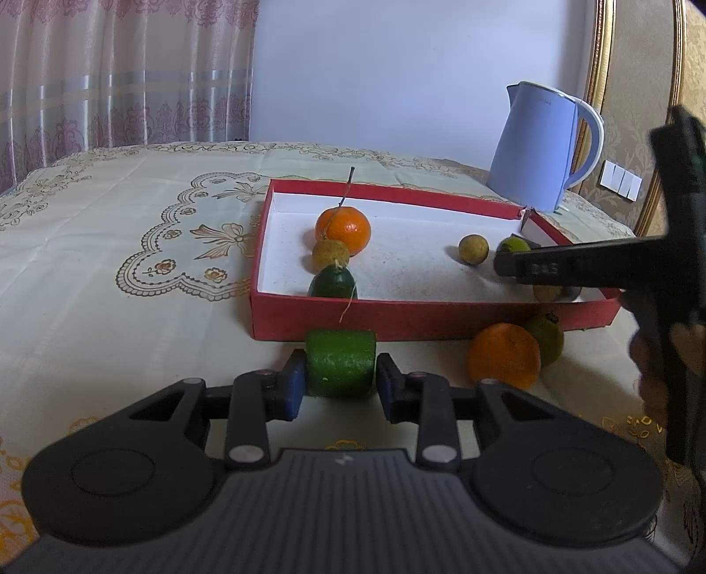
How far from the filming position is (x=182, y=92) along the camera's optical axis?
2.859ft

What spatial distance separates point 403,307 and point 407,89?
1091mm

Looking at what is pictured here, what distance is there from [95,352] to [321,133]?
1.188 meters

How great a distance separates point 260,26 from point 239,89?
282mm

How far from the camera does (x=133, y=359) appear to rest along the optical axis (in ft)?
0.489

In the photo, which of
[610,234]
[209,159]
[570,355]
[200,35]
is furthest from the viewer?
[200,35]

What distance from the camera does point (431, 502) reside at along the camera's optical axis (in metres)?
0.046

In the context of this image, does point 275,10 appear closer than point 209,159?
No

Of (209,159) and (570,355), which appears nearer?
(570,355)

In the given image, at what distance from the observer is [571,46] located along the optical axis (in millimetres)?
688

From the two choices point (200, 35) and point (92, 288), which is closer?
point (92, 288)

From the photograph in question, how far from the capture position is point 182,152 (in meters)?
0.491

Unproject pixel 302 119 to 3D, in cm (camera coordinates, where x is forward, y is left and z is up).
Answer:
(115.7, 16.2, 61.9)

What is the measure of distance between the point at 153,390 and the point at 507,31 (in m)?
1.263

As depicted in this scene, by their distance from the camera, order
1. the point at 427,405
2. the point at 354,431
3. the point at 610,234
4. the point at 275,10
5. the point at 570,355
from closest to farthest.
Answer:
the point at 427,405 < the point at 354,431 < the point at 570,355 < the point at 610,234 < the point at 275,10

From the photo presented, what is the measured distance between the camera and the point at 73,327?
0.154 metres

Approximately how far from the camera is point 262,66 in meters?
1.072

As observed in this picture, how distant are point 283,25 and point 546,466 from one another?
4.549 feet

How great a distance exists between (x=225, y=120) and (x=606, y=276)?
4.407ft

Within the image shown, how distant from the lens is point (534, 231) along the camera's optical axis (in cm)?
35.4

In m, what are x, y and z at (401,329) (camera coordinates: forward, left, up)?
(0.182, -0.032, -0.027)

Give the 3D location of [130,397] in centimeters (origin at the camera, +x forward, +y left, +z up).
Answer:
(12.9, 10.4, -5.7)

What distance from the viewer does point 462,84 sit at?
93.0 cm
